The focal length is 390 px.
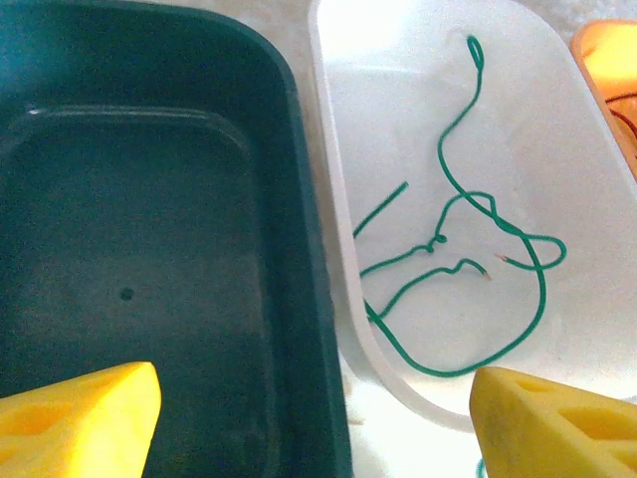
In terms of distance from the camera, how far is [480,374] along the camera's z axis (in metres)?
0.090

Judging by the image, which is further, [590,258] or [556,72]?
[556,72]

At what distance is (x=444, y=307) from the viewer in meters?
0.219

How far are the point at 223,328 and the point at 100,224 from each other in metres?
0.083

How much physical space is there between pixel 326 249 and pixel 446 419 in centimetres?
7.4

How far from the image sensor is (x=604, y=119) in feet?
0.703

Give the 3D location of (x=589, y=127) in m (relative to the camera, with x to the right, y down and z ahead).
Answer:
(0.156, -0.064, 0.217)

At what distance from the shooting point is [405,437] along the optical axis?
0.191m

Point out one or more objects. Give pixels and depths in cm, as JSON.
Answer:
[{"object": "white tray", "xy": [398, 119], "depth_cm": 26.7}, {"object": "teal tray", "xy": [149, 249], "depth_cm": 19.8}]

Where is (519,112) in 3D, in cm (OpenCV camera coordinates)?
(13.9, -8.7, 26.0)

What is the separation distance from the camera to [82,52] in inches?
7.58

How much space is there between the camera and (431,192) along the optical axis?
0.248 m

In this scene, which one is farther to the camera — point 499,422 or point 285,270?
point 285,270

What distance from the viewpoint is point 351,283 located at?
14.5 centimetres

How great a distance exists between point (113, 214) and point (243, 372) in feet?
0.344

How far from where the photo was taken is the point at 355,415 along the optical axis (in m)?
0.190

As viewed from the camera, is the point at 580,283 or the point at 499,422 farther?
the point at 580,283
